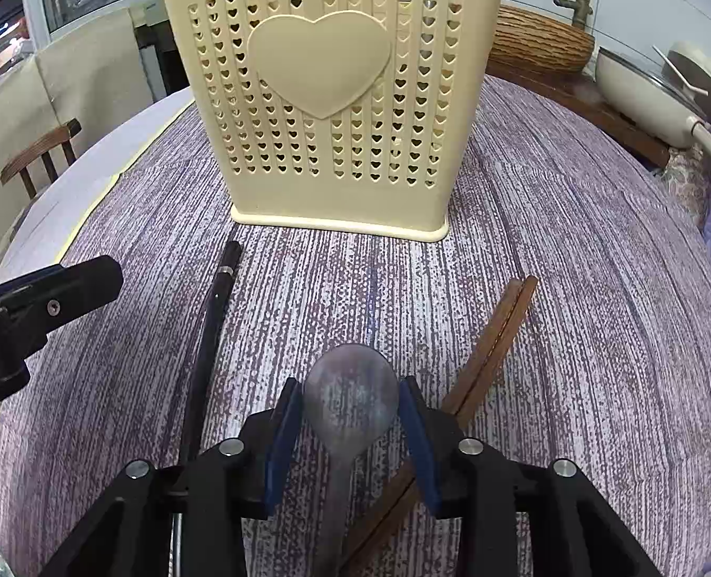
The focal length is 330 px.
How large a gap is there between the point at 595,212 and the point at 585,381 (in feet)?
0.503

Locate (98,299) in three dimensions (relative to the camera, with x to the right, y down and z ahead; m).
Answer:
(-0.095, 0.003, 0.092)

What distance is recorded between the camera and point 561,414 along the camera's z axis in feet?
0.372

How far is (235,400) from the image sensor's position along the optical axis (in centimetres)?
12.1

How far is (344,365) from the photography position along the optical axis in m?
0.120

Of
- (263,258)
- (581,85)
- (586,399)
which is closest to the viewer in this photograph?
(586,399)

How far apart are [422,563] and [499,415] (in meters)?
0.066

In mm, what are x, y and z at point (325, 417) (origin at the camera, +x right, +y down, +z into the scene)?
(-11, 47, 110)

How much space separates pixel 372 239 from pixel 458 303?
5.9cm

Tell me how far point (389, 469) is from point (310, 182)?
0.445ft

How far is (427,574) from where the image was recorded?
0.079 m

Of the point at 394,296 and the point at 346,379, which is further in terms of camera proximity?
the point at 394,296

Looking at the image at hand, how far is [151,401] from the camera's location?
118mm

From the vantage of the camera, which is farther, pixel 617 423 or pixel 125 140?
pixel 125 140

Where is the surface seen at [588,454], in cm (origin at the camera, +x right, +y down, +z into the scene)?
(10.3, 7.1, 10.0)

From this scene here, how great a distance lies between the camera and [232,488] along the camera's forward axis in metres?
0.061

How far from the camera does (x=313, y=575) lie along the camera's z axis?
0.079 meters

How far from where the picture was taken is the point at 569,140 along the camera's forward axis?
280mm

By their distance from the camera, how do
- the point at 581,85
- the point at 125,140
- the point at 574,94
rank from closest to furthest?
the point at 125,140 < the point at 574,94 < the point at 581,85

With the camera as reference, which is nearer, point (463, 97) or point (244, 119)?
point (463, 97)

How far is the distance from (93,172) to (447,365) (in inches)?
15.14

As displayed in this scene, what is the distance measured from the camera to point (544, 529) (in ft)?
0.162

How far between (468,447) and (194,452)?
10.2cm
